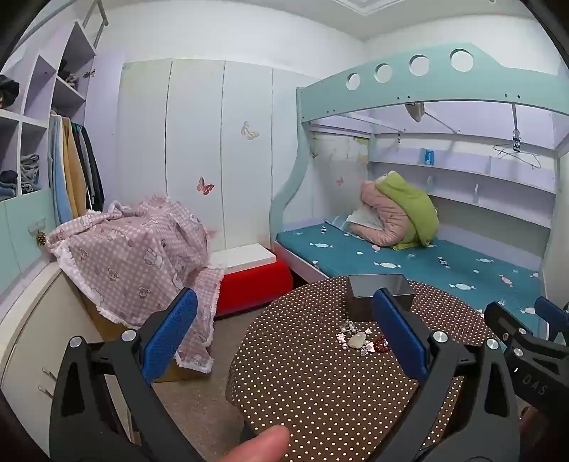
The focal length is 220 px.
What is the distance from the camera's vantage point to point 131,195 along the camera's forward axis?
3.860ft

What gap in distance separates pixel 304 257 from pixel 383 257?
52.9 cm

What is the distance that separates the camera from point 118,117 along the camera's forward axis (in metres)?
0.984

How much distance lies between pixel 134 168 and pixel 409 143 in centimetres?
226.1

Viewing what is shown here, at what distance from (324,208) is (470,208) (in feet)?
4.369

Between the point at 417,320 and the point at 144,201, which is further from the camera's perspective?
the point at 144,201

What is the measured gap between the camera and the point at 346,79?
108.7 centimetres

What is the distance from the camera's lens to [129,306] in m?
0.645

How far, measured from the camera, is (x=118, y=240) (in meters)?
0.609

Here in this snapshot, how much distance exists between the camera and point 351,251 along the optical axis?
4.743ft

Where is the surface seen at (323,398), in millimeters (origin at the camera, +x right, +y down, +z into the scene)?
(58, 256, 253)

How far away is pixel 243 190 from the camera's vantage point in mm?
1583

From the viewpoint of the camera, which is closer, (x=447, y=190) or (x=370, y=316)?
(x=370, y=316)

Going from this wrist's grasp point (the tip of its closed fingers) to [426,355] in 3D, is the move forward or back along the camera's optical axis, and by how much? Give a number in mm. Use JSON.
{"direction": "back", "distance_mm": 74}

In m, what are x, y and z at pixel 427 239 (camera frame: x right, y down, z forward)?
(1.067, 0.081, 1.383)

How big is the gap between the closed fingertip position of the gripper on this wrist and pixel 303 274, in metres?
1.332

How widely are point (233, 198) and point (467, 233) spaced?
1917mm

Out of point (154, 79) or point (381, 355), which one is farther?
point (154, 79)

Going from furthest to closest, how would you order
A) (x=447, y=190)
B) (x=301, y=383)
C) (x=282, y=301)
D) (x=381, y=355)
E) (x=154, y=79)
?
(x=447, y=190), (x=154, y=79), (x=282, y=301), (x=381, y=355), (x=301, y=383)

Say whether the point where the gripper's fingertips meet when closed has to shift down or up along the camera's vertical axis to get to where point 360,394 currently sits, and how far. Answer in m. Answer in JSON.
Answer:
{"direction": "down", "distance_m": 0.221}

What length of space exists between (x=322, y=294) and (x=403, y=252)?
1.134 m

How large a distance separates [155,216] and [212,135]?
83.3 cm

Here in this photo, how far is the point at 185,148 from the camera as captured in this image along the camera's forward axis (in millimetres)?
1298

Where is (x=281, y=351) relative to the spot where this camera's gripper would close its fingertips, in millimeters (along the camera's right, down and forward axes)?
(-6, 189, 225)

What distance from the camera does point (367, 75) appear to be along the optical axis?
0.943 meters

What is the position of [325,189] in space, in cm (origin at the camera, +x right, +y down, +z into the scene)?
(37.5, -35.5, 194.5)

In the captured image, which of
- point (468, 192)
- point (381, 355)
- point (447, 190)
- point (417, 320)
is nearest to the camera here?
point (417, 320)
